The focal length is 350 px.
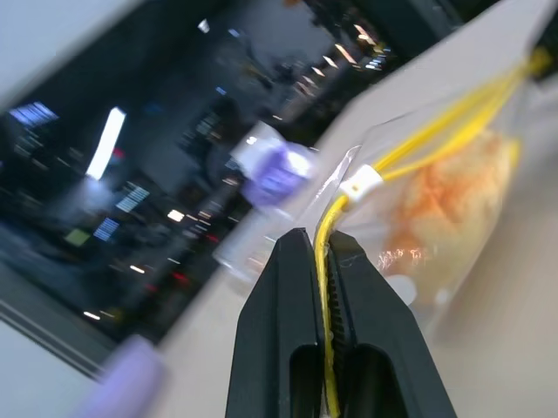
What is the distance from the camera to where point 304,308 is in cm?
6.4

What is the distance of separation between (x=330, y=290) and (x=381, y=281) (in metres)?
0.011

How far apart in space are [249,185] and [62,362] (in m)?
0.437

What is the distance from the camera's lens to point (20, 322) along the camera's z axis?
53.1 centimetres

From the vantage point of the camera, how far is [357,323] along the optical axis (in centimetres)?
6.1

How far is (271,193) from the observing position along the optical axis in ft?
1.861

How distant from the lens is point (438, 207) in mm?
142

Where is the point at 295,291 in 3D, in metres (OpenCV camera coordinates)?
(0.002, 0.016, 0.068)

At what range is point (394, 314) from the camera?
6.4 centimetres

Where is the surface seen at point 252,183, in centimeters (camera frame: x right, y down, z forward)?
(-5.1, -4.5, 57.7)

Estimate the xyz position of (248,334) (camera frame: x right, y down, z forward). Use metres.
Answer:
(-0.006, 0.023, 0.062)

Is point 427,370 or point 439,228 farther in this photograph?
point 439,228

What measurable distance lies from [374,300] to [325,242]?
21 mm

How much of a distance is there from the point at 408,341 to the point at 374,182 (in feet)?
0.141

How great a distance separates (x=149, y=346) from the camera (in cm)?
39.8

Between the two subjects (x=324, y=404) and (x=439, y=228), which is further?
(x=439, y=228)

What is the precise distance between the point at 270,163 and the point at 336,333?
509mm

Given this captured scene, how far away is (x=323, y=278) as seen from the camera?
76 millimetres

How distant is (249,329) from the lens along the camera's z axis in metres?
0.063

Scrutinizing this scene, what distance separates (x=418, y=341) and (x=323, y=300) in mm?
20
